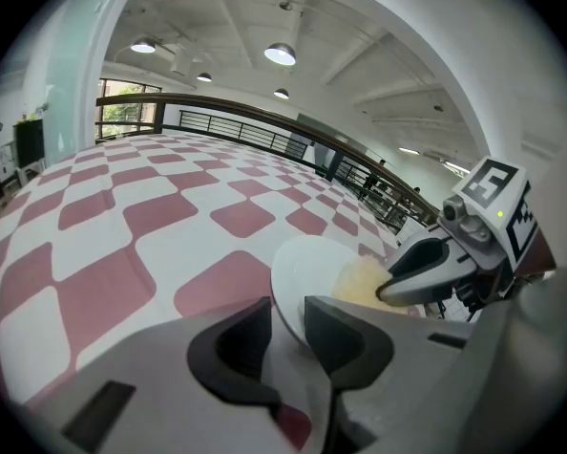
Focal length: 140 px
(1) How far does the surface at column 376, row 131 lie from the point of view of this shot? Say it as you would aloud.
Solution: One hundred seventy-nine inches.
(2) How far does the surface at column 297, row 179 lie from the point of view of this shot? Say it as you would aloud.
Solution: Nineteen inches.
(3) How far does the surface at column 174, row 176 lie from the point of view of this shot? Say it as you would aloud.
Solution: Nine inches.
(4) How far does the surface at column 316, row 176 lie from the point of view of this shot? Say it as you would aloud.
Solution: Twenty-six inches.
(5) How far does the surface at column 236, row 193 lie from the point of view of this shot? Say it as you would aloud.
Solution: Nine inches.
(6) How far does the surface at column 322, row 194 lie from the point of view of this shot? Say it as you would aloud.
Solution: Seventeen inches.
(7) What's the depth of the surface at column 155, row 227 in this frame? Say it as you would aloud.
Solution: Five inches.
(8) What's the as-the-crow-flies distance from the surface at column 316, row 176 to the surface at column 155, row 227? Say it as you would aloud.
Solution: Twenty-six inches.
